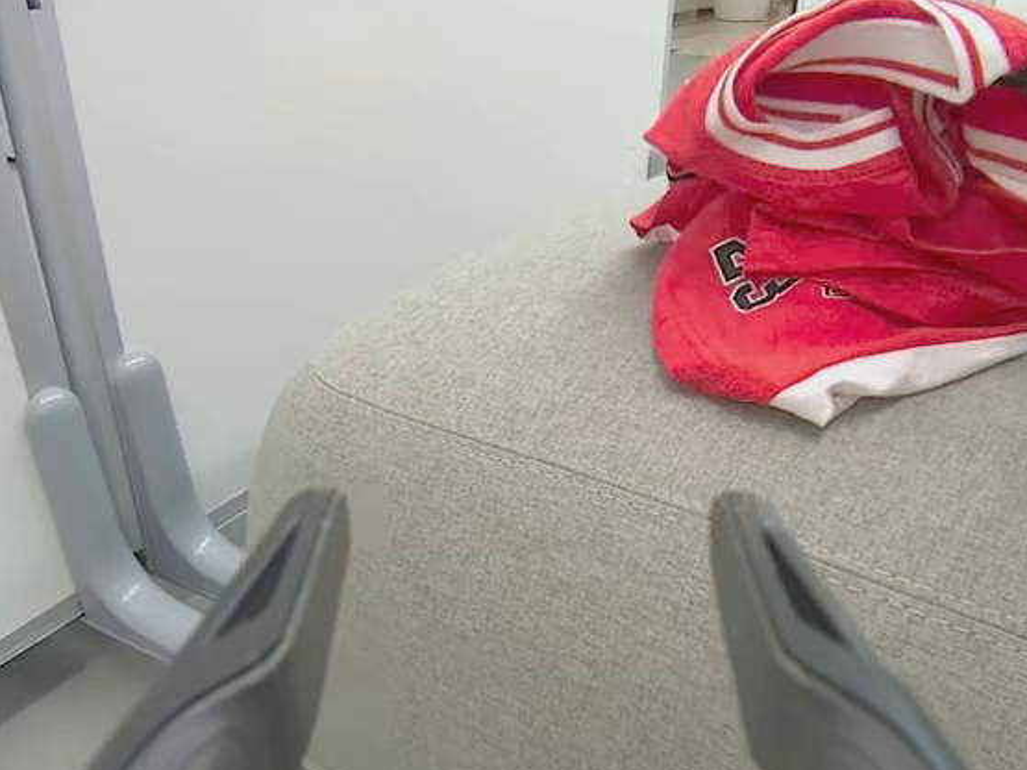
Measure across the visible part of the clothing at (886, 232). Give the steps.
Physical size ≈ 13.9 cm
Opposite edges: (815, 10), (935, 385)
Size in the image = √((935 - 815)² + (385 - 10)²) = 394 px
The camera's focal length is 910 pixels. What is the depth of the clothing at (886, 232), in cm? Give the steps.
Depth = focal length × physical size / size in the image = 910 × 13.9 / 394 = 32.1 cm
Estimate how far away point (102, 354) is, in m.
0.625
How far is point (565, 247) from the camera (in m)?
0.474
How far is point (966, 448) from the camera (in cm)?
30.9
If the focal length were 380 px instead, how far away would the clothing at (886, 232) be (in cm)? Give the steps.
Depth = focal length × physical size / size in the image = 380 × 13.9 / 394 = 13.4 cm
